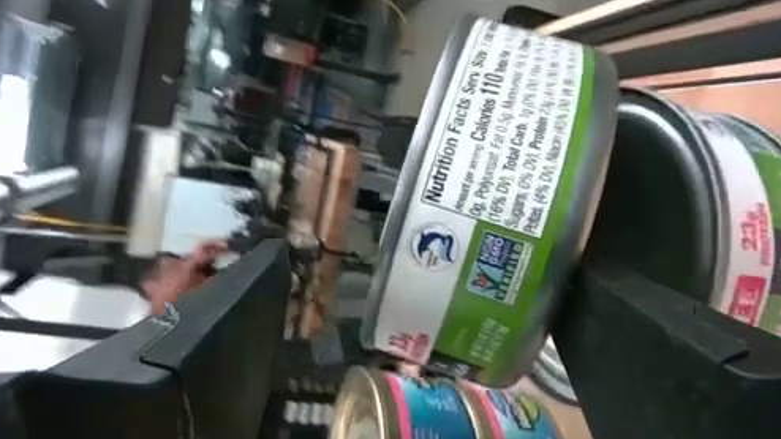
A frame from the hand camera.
up/down in my cam frame to face the green-labelled tin near (494, 198)
Reply in plain English.
In the camera picture, the jaws need to travel toward the green-labelled tin near (494, 198) by going up.
sideways move needed to align with the green-labelled tin near (494, 198), in cm? Reply in plain English.
The side-to-side move that centers the gripper on the green-labelled tin near (494, 198) is 1.0 centimeters to the right.
